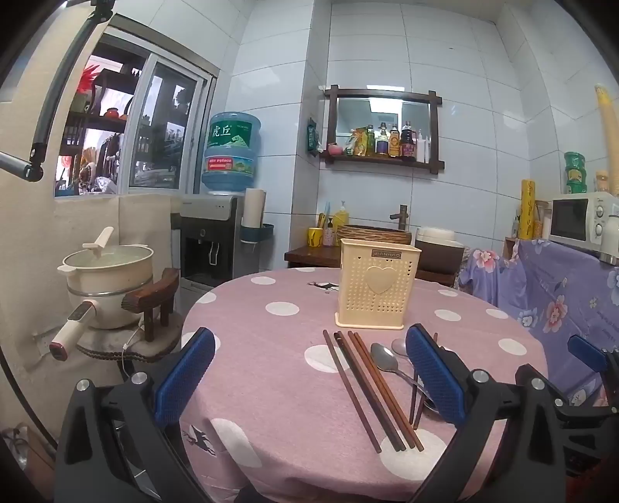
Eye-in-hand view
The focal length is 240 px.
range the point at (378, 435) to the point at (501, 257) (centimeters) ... 104.7
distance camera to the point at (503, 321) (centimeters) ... 43.2
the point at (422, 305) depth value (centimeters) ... 54.5
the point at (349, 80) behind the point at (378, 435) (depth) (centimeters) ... 108.6
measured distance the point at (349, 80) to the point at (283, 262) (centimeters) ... 130.4
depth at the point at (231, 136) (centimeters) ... 91.6
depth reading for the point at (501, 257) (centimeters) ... 82.4
